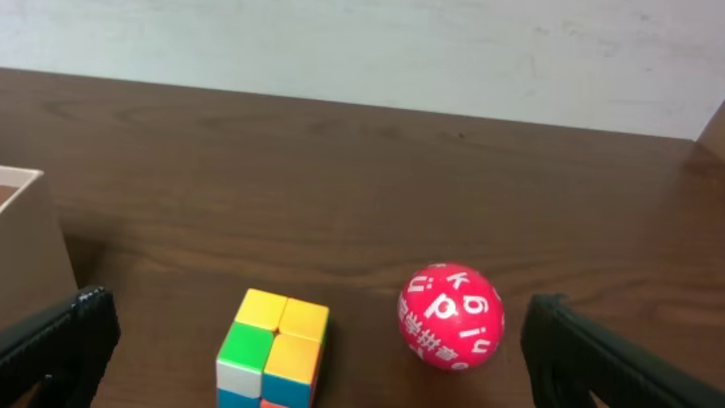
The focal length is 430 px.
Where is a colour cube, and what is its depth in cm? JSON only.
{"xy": [268, 359], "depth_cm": 21.2}
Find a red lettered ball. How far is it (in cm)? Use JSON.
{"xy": [452, 316], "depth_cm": 24.1}
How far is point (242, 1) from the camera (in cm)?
55.1
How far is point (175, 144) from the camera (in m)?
0.475
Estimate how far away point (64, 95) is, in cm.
55.2
